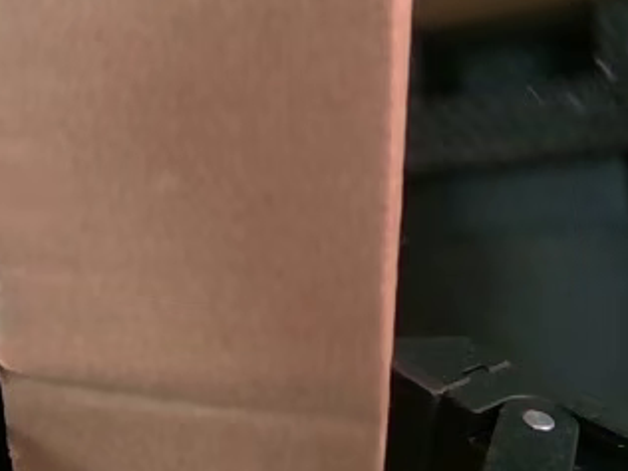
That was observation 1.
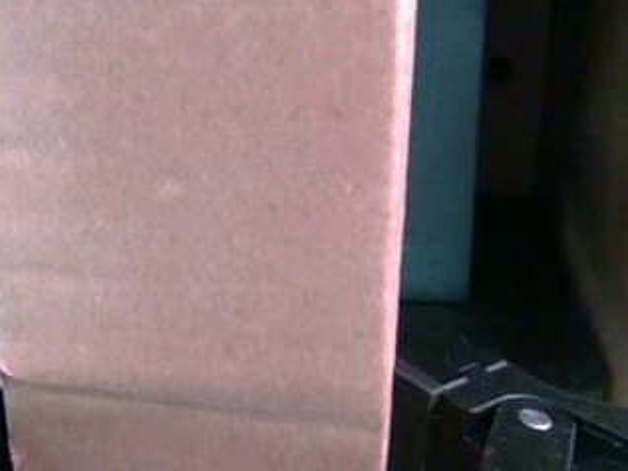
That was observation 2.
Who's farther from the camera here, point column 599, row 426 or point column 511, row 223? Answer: point column 511, row 223
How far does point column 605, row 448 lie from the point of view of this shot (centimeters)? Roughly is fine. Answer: 13
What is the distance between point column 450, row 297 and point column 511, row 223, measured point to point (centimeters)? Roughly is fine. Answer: 6
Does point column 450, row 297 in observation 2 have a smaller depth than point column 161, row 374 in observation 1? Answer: no
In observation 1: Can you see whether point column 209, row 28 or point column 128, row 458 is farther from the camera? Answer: point column 128, row 458
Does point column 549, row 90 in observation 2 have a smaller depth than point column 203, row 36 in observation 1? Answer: no
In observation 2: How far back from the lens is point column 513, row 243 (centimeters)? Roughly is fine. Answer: 47
